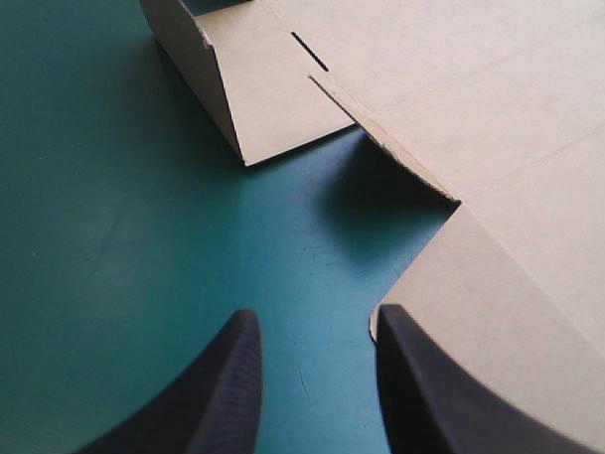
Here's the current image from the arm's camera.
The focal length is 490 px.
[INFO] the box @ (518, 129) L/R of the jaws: Right.
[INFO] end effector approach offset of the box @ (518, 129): 252 mm.
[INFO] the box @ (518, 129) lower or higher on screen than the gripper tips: Higher.
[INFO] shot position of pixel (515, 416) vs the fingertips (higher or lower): Lower.
